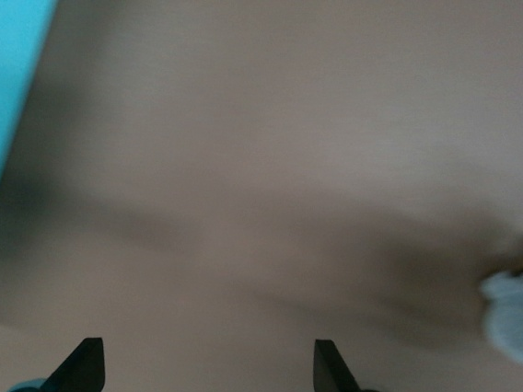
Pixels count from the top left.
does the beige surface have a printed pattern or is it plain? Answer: plain, no printed pattern
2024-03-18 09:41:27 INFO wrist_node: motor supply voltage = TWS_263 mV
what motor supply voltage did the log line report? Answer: TWS_263 mV
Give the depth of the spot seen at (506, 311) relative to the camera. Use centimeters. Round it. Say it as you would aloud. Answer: thirty centimetres
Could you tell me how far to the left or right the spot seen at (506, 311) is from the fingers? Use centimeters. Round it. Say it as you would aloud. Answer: right by twenty-five centimetres
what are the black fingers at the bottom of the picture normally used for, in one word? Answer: gripping
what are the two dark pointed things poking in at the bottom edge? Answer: they're the tips of the gripper's fingers.
